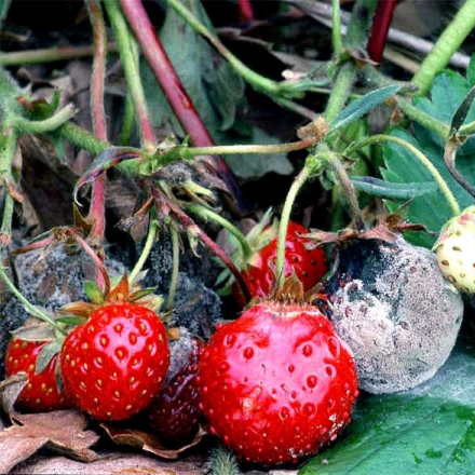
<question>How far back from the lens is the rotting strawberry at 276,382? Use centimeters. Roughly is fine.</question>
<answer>I'd say 27 cm.</answer>
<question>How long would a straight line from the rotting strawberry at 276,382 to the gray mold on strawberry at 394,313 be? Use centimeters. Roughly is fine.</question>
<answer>Looks like 3 cm.</answer>
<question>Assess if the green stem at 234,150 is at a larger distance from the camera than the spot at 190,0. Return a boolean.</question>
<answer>False</answer>
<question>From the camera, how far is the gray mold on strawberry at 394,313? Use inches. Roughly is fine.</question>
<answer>Estimated at 11 in.</answer>
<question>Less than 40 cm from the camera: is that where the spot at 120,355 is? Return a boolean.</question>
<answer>True</answer>
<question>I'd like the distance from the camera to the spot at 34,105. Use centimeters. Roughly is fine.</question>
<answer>I'd say 31 cm.</answer>
